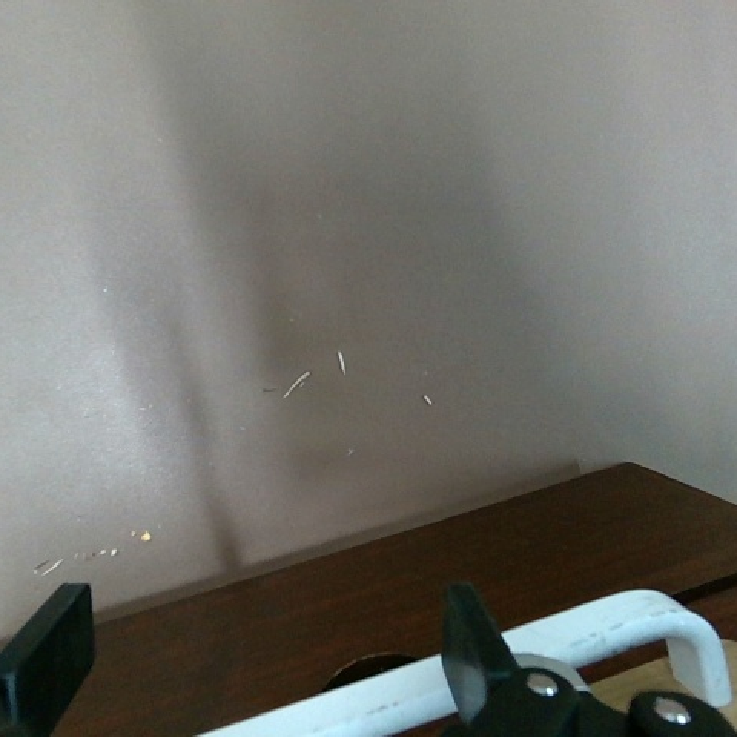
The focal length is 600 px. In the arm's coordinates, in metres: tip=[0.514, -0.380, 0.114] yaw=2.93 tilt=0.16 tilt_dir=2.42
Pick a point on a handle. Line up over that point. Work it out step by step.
Handle: pixel (608, 636)
Going straight down, the gripper lands at: (249, 465)
Offset right in the picture ≈ 0.085 m
Offset up in the picture ≈ -0.003 m
Picture right, in the arm's axes = (cos(yaw), sin(yaw)) = (cos(2.93), sin(2.93)) = (-0.978, 0.210)
Picture up, in the arm's axes = (-sin(yaw), cos(yaw)) = (-0.210, -0.978)
Move = offset right × picture right + offset up × picture up = 0.085 × (-0.978, 0.210) + (-0.003) × (-0.210, -0.978) = (-0.083, 0.021) m
New position = tip + move = (0.514, -0.380) + (-0.083, 0.021) = (0.431, -0.359) m
Distance to move = √((-0.083)² + 0.021²) = 0.086 m
Lined up already (within 0.02 m)? 0.086 ≥ 0.02, so no
